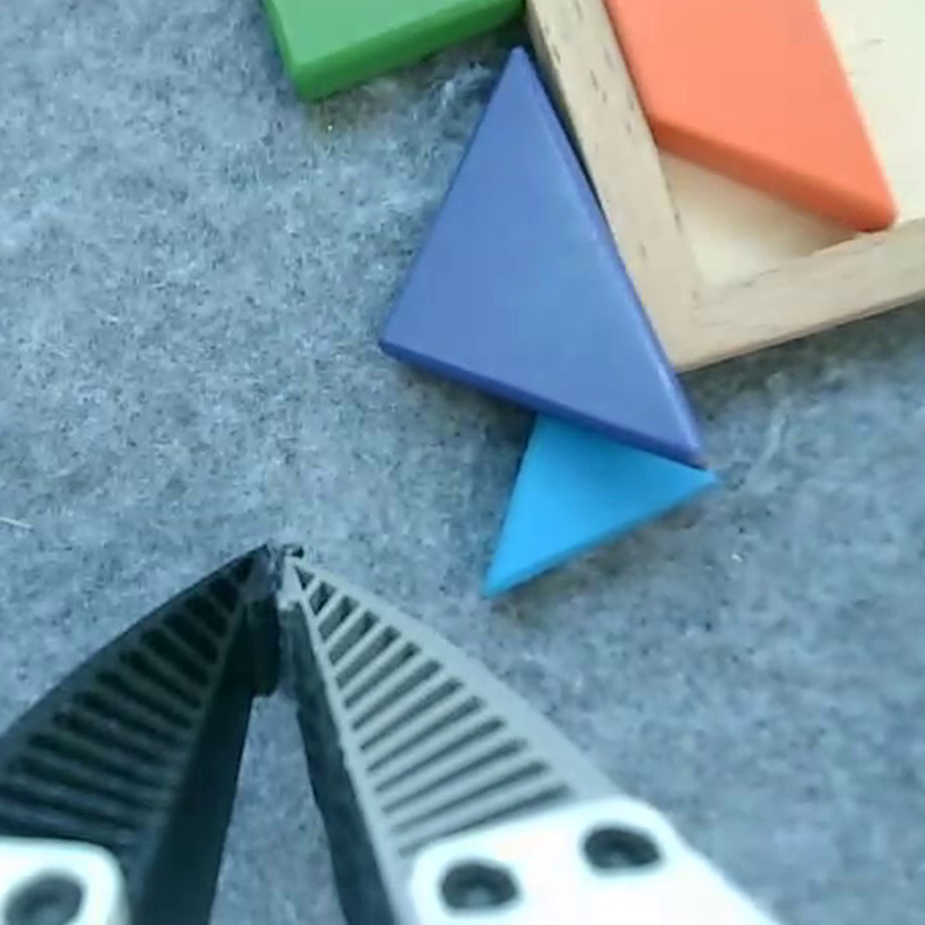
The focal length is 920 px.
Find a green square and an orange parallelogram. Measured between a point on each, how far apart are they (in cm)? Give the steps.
Green square: at (357, 13), depth ≈ 13.3 cm
Orange parallelogram: at (724, 37), depth ≈ 12.4 cm
Gap across the image ≈ 4.9 cm
Depth gap = 13.3 - 12.4 = 0.9 cm
Straight-line distance = √(gap across the image² + depth gap²) = √(4.9² + 0.9²) = 5.0 cm
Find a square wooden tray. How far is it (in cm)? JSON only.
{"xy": [736, 274], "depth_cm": 12.4}
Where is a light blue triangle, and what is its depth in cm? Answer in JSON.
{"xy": [587, 487], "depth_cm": 12.2}
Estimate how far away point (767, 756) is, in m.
0.124
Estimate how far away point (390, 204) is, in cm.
14.0
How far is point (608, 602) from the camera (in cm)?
12.9
